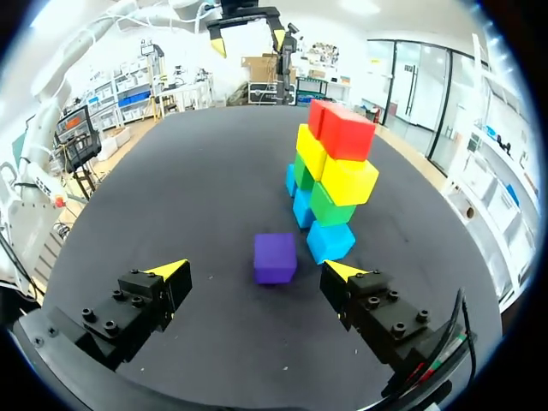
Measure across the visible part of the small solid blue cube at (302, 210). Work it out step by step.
Actual span ≈ 3.9 cm
Opposite edges: (300, 189), (305, 228)
Span in pixels = √((305 − 300)² + (228 − 189)²) = 39 px
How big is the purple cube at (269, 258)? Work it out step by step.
Actual span ≈ 3.0 cm
Opposite edges: (254, 259), (296, 258)
Span in pixels = √((296 − 254)² + (259 − 258)²) = 42 px
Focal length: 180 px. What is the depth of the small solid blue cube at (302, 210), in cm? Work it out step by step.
Distance = focal length × actual span ÷ span in pixels = 180 × 3.9 ÷ 39 = 18.0 cm
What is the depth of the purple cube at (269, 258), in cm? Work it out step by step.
Distance = focal length × actual span ÷ span in pixels = 180 × 3.0 ÷ 42 = 12.9 cm
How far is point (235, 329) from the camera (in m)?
0.11
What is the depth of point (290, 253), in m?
0.13
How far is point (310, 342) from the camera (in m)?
0.10
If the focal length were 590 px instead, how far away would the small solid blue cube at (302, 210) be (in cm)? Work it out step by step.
Distance = focal length × actual span ÷ span in pixels = 590 × 3.9 ÷ 39 = 59.0 cm
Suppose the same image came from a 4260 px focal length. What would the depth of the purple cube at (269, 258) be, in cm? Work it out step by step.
Distance = focal length × actual span ÷ span in pixels = 4260 × 3.0 ÷ 42 = 304.3 cm
